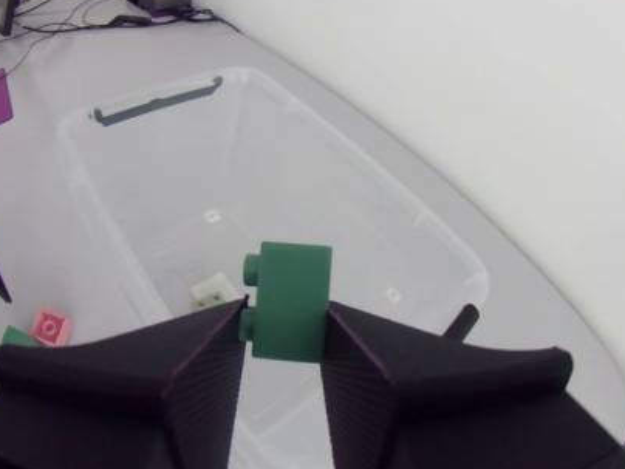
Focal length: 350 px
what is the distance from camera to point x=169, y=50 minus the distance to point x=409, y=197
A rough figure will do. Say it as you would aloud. Thirty-nine centimetres.
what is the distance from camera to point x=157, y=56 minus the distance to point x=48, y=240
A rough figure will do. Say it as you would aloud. Twenty-eight centimetres.
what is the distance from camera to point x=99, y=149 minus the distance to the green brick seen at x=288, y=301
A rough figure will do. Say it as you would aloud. Fourteen centimetres.
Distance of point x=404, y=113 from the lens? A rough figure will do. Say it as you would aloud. Fifty-nine centimetres.
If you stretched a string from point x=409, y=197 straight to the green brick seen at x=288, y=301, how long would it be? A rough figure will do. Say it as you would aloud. Seventeen centimetres.
